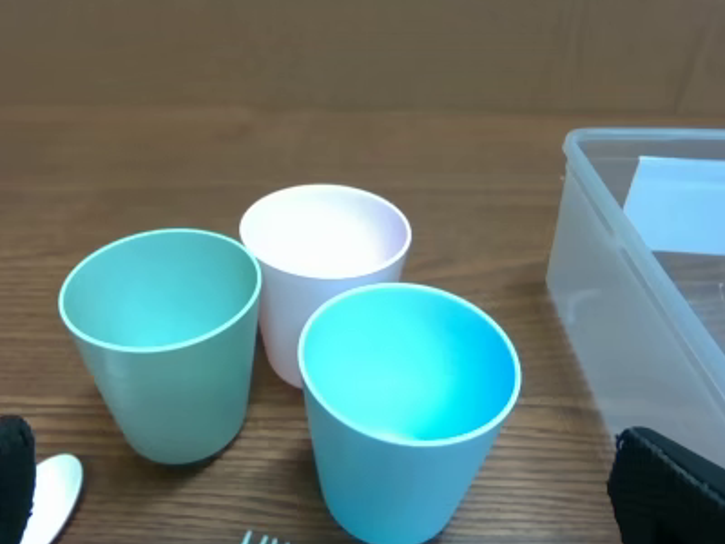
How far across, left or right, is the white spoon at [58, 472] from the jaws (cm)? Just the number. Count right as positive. -11.4
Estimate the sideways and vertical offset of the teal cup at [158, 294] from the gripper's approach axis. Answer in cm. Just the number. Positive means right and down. (-7.9, 7.2)
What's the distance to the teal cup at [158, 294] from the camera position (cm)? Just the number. 27.6
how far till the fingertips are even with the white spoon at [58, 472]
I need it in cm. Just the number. 10.9
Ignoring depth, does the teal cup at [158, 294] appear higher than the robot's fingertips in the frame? yes
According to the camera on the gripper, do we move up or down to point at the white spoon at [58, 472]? down
